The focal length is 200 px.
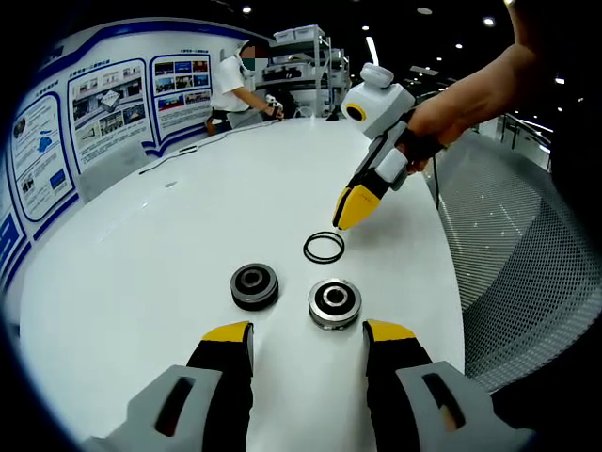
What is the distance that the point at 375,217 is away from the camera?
265 mm

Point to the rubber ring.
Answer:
[305,249]

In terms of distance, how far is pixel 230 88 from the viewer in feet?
3.577

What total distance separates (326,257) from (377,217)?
10.6cm

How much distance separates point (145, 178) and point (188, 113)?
1980mm

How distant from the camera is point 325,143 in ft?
2.119

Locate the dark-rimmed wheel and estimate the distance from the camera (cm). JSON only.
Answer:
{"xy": [255, 285], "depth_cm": 15.6}

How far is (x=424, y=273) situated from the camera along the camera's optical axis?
0.180 metres

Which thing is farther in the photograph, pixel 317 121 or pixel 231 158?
pixel 317 121

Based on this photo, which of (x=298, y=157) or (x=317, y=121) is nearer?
(x=298, y=157)

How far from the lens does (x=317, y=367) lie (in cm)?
11.8

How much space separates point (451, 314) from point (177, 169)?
0.758 meters

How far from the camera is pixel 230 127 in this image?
1.389m

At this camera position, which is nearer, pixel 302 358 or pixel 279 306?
pixel 302 358

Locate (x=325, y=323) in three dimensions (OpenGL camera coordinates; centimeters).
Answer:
(1.6, -6.9, -13.7)

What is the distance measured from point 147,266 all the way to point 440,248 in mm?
379

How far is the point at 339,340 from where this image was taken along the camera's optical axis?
13.5cm

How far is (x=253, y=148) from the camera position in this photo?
641 mm

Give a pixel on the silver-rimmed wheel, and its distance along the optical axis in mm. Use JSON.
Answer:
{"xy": [334, 303], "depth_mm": 140}

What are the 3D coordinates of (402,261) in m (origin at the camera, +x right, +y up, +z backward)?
(0.106, -0.033, -0.197)
